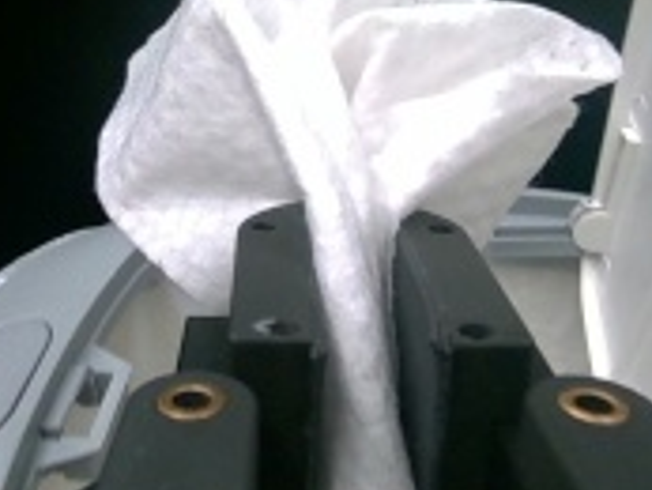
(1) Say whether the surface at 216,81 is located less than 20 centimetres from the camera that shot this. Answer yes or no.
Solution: Yes
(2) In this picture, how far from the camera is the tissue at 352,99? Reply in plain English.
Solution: In this image, the depth of the tissue at 352,99 is roughly 12.3 centimetres.
